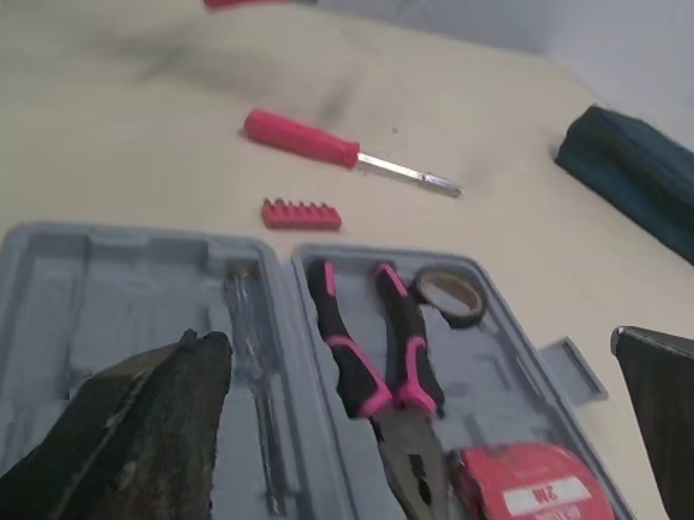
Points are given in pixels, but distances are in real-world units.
A straight line from the spot at (466, 201) to the spot at (278, 265) would be 20 centimetres long.
Between the spot at (72, 435) and the spot at (278, 265), the lens is nearest to the spot at (72, 435).
The depth of the spot at (640, 223) is 49 centimetres.
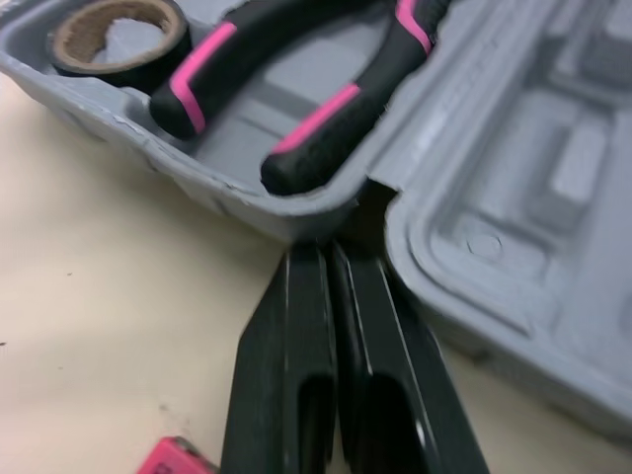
A straight line from the spot at (325, 128) to the spot at (69, 270) would be 9 centimetres long.
The depth of the spot at (177, 303) is 10 centimetres.
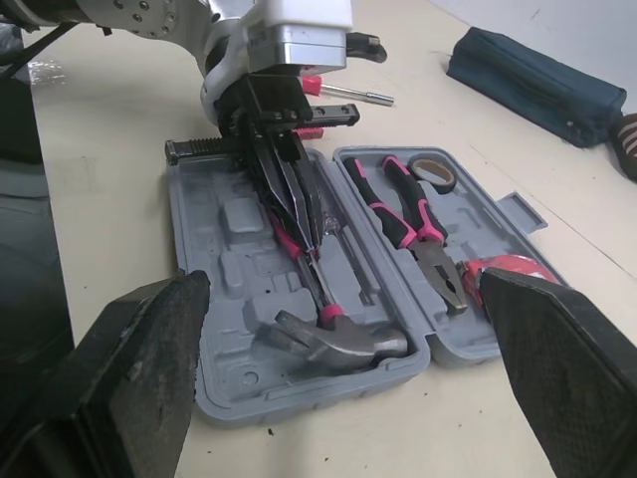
A straight line from the spot at (195, 347) to the spot at (334, 93) would be 38 centimetres long.
The depth of the spot at (334, 93) is 42 centimetres.
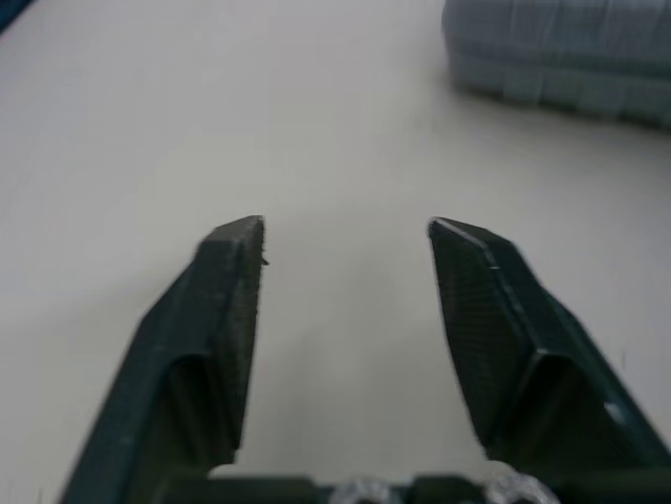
A straight line from the spot at (450, 314) to the spot at (587, 111) would be 12 centimetres long.
The depth of the spot at (543, 76) is 16 centimetres.
